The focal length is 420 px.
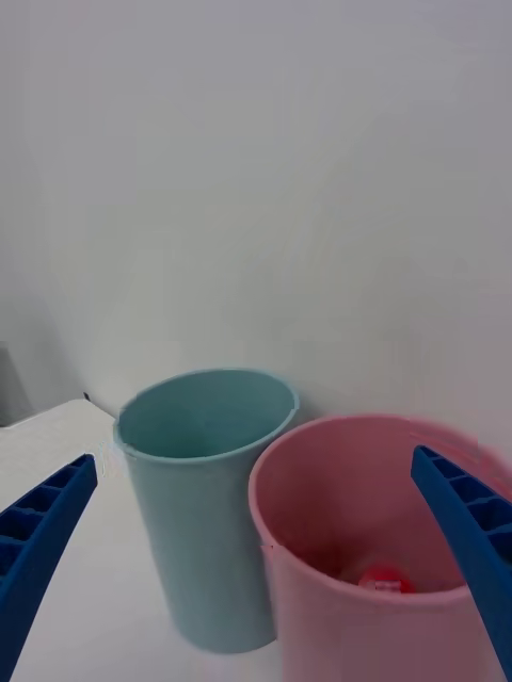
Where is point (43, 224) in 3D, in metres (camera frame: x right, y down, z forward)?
(-0.391, -0.225, 0.781)

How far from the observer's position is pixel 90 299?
2.418 ft

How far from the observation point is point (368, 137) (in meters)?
0.293

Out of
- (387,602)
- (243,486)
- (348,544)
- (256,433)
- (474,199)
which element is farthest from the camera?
(256,433)

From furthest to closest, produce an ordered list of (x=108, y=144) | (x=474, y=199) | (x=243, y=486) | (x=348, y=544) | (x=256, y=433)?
(x=108, y=144) → (x=256, y=433) → (x=348, y=544) → (x=243, y=486) → (x=474, y=199)

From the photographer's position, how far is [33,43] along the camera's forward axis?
58.8 centimetres

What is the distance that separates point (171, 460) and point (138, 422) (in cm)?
10.9

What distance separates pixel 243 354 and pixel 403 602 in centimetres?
31.4

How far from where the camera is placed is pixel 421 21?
0.248 metres

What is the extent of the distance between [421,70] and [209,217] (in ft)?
0.784

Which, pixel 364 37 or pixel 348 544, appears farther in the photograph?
pixel 348 544

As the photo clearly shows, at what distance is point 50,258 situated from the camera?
0.812 m

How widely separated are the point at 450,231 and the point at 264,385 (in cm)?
22.4

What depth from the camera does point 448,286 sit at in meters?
0.288

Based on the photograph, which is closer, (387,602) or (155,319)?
(387,602)

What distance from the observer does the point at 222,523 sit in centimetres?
32.7

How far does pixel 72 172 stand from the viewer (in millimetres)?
632

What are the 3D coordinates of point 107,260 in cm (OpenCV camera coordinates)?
(-22.2, -12.9, 64.3)

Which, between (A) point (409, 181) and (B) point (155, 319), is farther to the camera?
(B) point (155, 319)

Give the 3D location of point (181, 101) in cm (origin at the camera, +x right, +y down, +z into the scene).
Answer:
(-6.9, -24.2, 41.4)

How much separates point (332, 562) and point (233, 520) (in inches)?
4.47

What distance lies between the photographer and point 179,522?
0.330 meters

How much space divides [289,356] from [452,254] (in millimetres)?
186
